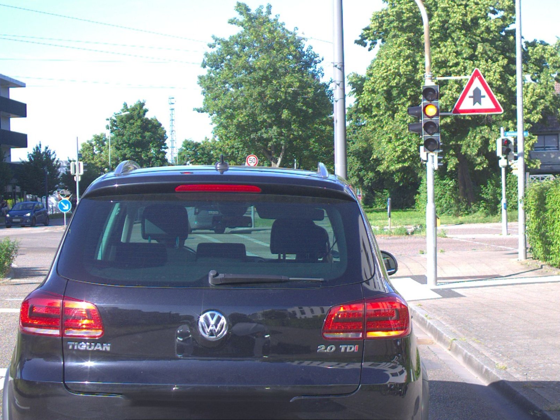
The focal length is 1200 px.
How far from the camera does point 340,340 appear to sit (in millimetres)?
4722

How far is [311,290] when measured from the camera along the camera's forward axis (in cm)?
480

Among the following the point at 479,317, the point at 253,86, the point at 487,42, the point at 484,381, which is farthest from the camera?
the point at 253,86

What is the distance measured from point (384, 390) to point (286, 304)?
0.51 meters

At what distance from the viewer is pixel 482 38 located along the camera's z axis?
166 ft

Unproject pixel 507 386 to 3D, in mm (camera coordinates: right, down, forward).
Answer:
(1786, 1378, 9408)

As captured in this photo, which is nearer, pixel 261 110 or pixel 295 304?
pixel 295 304

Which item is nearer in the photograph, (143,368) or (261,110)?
(143,368)

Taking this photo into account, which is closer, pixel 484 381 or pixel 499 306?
pixel 484 381

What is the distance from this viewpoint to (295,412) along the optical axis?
4.70 m

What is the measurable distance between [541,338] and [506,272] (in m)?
9.89

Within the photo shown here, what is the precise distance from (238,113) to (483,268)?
4571 centimetres

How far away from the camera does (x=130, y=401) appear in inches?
181

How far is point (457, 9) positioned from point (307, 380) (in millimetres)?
46231

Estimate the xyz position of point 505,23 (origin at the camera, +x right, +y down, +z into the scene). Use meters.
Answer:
(9.21, -7.58, 48.88)

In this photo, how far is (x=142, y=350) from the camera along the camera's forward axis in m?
4.66

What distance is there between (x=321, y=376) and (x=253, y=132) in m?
63.9

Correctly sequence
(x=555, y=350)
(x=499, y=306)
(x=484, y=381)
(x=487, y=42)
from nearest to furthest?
(x=484, y=381) < (x=555, y=350) < (x=499, y=306) < (x=487, y=42)

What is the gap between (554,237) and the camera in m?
21.8

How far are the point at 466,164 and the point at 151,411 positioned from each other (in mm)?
47931

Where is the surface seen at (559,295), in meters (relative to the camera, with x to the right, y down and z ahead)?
(3.91, 1.20, 16.76)

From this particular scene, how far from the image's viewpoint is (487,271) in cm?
2195

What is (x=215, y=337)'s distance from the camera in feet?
15.2
